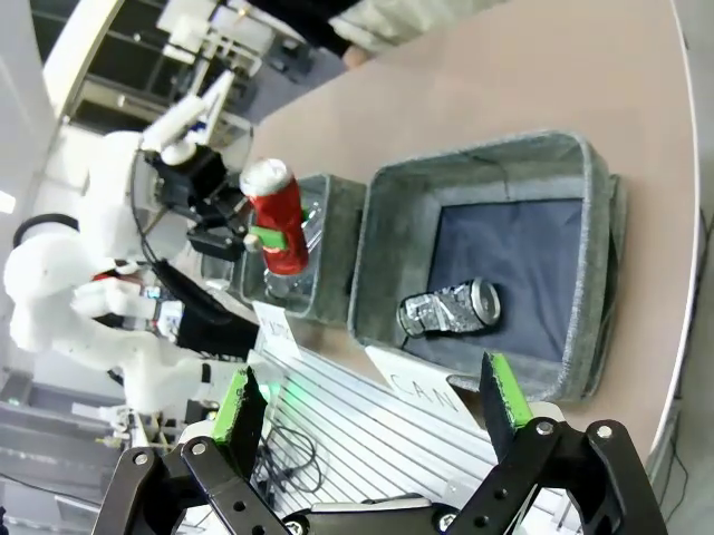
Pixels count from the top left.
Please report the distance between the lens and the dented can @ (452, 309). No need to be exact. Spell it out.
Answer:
Four hundred twenty-two millimetres
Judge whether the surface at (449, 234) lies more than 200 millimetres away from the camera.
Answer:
Yes
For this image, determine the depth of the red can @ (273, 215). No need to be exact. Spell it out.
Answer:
Three hundred ninety-three millimetres
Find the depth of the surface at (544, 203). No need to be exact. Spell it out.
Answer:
Three hundred ninety-six millimetres
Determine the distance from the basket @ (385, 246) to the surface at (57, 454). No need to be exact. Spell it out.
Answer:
Four thousand seven hundred twenty millimetres
